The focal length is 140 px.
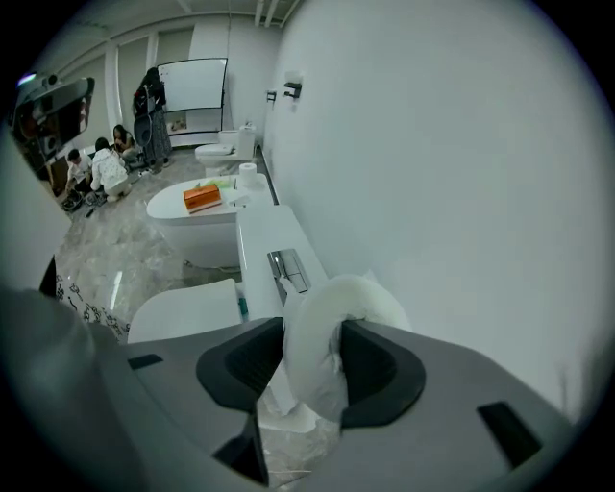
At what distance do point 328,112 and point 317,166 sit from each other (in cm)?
25.5

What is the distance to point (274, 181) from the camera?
153.4cm

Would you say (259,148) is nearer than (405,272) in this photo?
No

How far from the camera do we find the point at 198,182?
2.110 feet

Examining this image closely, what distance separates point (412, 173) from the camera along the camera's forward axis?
271 mm

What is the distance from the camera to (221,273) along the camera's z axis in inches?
32.15

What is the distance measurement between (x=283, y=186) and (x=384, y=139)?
1021 millimetres

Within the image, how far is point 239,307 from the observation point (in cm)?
41.8

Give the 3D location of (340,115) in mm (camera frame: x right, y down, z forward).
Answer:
(123, -504, 445)

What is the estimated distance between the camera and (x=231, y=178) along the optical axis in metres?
0.729

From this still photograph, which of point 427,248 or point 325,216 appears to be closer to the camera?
point 427,248

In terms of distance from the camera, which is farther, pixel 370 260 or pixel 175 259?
pixel 175 259

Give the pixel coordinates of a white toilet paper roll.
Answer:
[336, 322]

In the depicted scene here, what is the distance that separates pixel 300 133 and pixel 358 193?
27.36 inches

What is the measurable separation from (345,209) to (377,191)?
15.3 centimetres

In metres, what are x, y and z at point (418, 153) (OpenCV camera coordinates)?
(0.244, -0.207, 0.245)

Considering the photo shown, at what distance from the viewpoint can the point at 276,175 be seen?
56.53 inches

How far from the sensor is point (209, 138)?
201.8 cm
